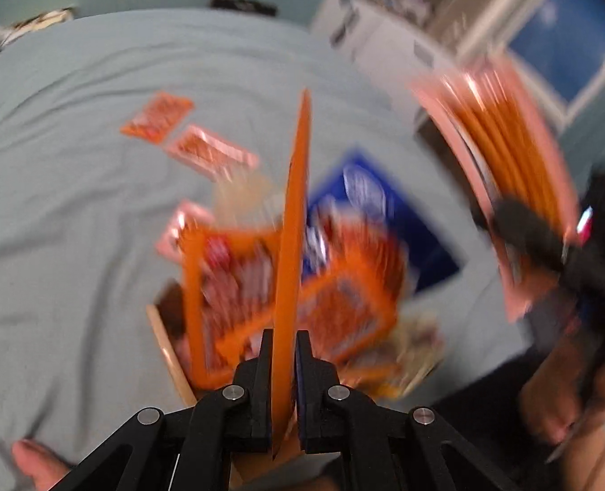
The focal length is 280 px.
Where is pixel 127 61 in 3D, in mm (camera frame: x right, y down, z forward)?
(-326, -368, 368)

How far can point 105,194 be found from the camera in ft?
0.788

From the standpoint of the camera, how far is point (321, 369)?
0.085 metres

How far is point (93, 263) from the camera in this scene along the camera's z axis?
0.671 ft

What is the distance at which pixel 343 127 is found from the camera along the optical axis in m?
0.496

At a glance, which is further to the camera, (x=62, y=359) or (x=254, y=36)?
(x=254, y=36)

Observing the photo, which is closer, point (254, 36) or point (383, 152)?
point (383, 152)

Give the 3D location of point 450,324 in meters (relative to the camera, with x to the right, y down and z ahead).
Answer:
(0.226, 0.114, 0.364)

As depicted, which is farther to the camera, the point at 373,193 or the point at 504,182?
the point at 373,193

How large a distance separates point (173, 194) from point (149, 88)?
0.791ft

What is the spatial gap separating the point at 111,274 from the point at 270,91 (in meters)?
0.424

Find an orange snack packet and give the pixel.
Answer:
[295,211]

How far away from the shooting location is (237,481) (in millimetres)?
105

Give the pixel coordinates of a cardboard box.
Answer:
(167, 341)

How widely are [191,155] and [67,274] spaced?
0.202 meters

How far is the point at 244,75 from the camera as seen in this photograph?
0.468m

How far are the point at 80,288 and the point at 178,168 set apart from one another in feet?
0.581

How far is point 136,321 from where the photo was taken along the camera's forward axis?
20.2 centimetres

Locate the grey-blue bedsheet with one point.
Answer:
[43,229]

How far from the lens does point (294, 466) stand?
18.5cm
